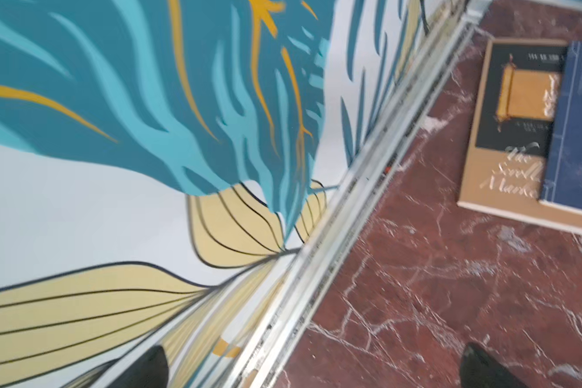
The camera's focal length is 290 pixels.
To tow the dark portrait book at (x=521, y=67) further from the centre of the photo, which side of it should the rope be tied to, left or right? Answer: right
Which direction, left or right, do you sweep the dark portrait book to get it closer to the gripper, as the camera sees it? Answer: left
